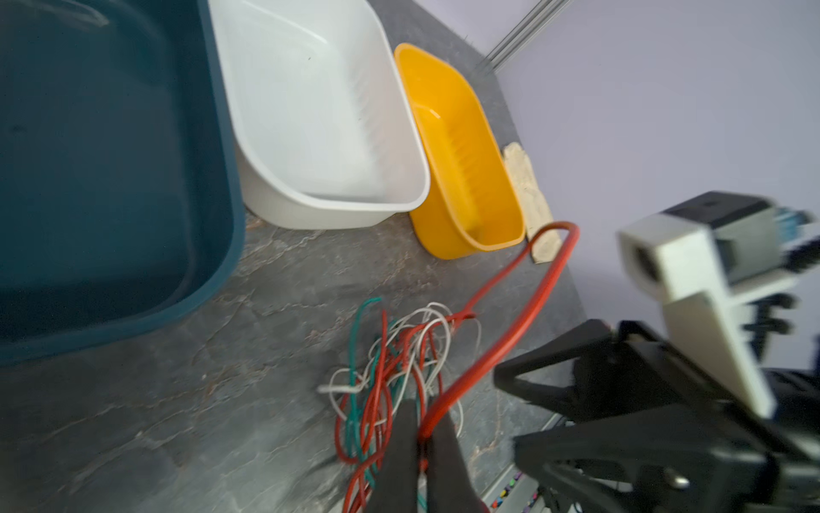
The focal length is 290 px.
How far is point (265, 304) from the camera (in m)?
0.207
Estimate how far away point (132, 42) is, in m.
0.199
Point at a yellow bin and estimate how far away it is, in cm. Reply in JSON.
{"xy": [468, 218], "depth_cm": 42.0}
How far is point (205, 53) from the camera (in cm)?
16.9
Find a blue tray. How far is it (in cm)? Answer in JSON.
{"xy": [124, 214], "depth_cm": 16.8}
